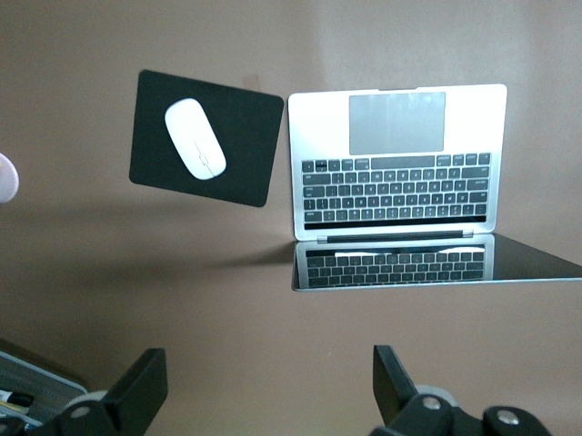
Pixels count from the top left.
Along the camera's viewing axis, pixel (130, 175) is 0.518 m out.
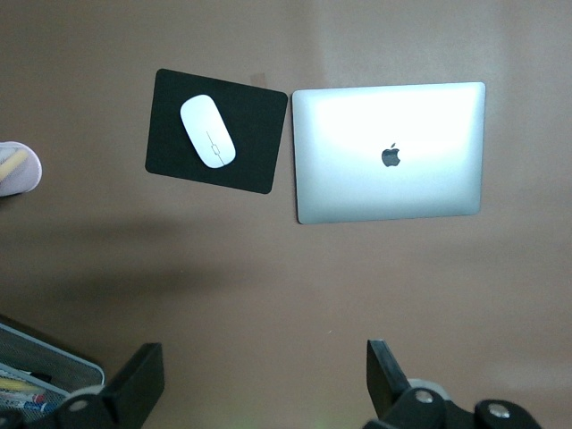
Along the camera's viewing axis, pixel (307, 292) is 0.600 m out.
